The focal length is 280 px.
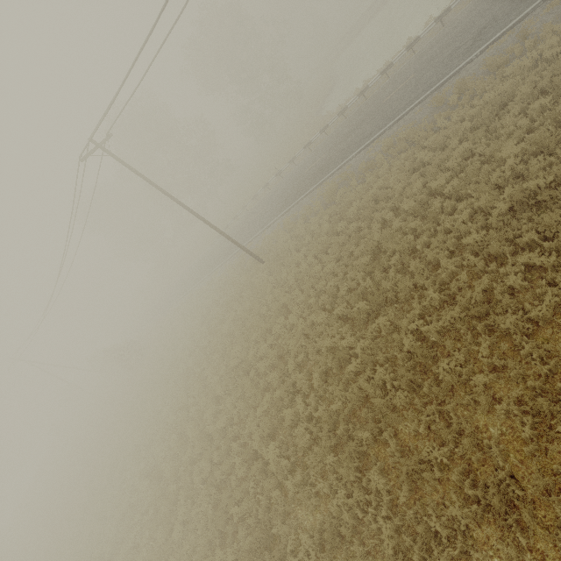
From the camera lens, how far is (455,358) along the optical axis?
700cm

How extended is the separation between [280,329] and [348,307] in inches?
173

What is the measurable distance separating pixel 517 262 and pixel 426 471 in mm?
5690

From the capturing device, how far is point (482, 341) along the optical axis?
22.1ft

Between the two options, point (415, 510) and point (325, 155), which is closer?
point (415, 510)

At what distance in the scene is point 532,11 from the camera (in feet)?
41.0

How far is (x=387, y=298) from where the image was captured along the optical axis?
9.52m

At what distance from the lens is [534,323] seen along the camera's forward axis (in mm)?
6492

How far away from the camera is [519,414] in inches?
222

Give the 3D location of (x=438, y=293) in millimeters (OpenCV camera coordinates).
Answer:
(4940, 397, 8758)

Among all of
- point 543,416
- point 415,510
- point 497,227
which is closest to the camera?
point 543,416

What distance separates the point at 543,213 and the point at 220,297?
20.4 m

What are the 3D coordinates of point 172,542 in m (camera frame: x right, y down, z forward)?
(-4.38, 10.58, 11.34)

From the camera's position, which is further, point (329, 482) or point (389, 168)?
point (389, 168)

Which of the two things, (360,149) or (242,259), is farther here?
(242,259)

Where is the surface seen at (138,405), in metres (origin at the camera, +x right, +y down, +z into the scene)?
(-11.94, 10.53, 23.66)

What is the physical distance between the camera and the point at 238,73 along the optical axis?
112 feet

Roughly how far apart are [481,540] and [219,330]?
55.0 ft

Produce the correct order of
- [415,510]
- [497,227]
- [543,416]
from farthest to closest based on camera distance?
[497,227]
[415,510]
[543,416]

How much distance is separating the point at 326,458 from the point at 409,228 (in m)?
8.51

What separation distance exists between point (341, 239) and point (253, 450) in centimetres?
994

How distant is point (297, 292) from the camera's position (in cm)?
1470
